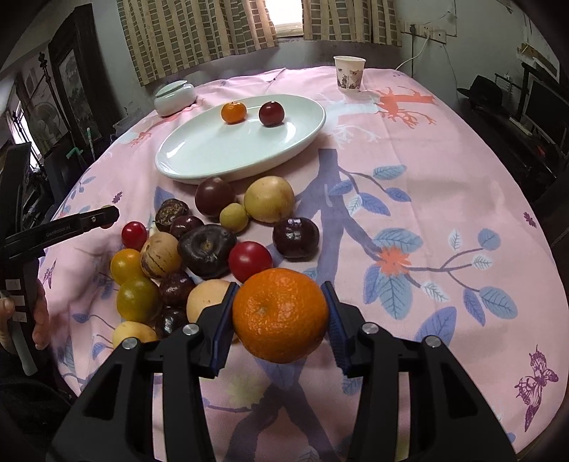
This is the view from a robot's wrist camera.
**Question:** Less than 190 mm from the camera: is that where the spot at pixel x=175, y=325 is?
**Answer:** yes

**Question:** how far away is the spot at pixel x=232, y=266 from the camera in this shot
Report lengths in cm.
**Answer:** 15.1 cm

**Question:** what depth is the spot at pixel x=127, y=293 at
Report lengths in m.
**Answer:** 0.132 m

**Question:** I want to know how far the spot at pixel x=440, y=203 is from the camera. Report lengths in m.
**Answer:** 0.173 m

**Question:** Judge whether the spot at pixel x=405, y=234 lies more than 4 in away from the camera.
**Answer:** yes

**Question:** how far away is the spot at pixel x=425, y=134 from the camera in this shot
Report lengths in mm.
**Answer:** 245 mm

